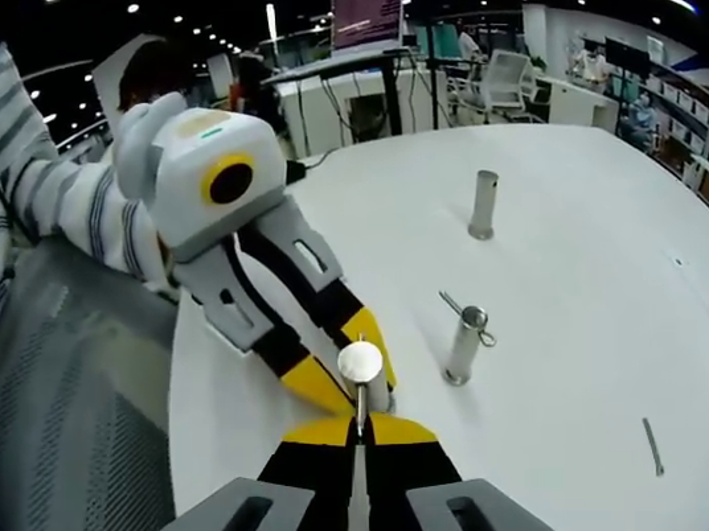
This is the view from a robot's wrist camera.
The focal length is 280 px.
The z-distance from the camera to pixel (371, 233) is 28.3 centimetres.
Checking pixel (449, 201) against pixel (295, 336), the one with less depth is pixel (295, 336).
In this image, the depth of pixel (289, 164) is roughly 41.2 centimetres.
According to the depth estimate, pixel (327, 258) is 16.1 centimetres from the camera.
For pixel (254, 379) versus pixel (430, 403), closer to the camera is pixel (430, 403).
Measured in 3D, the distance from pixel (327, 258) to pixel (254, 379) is 10.4 centimetres.
